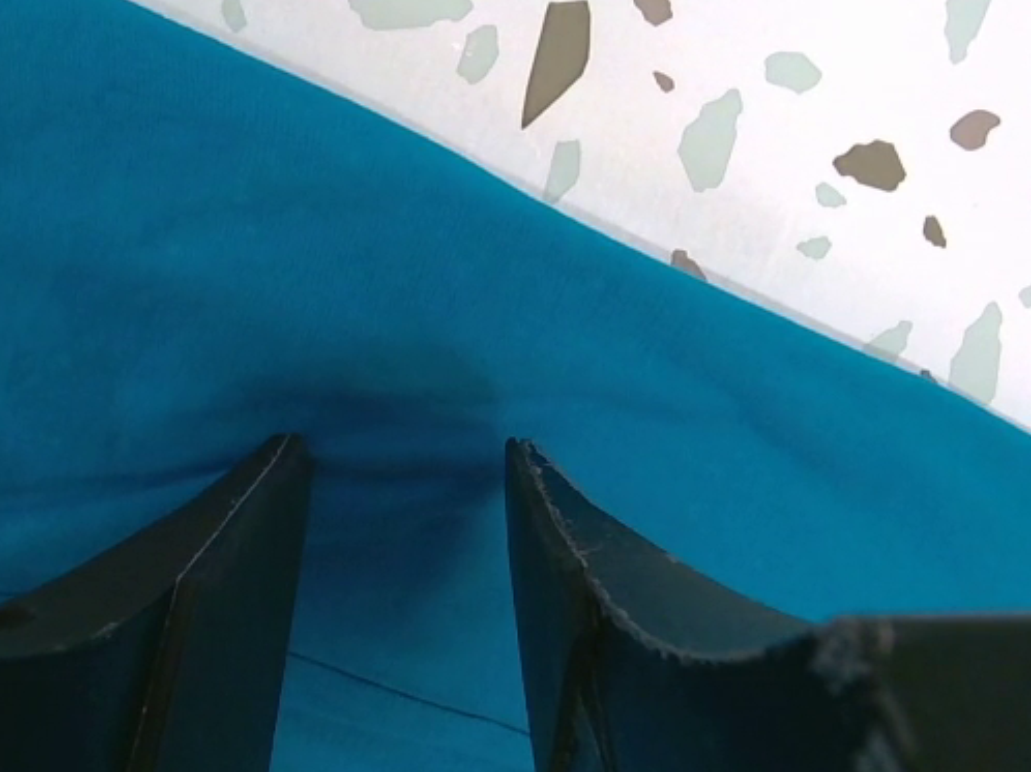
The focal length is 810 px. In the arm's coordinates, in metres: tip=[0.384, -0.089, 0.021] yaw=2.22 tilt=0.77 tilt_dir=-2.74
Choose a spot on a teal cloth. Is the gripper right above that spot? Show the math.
Teal cloth: at (92, 253)
Where the gripper would land: (392, 442)
Error right in the image ≈ -0.054 m
Error up in the image ≈ 0.037 m
Image right, in the arm's axes = (cos(yaw), sin(yaw)) = (cos(2.22), sin(2.22)) = (-0.605, 0.797)
Image up, in the arm's axes = (-sin(yaw), cos(yaw)) = (-0.797, -0.605)
Move = error right × image right + error up × image up = -0.054 × (-0.605, 0.797) + 0.037 × (-0.797, -0.605) = (0.003, -0.065) m
New position = tip + move = (0.384, -0.089) + (0.003, -0.065) = (0.387, -0.154) m
Length of the move = √(0.003² + (-0.065)²) = 0.065 m
Lined up (within 0.02 m)? 0.065 ≥ 0.02, so no
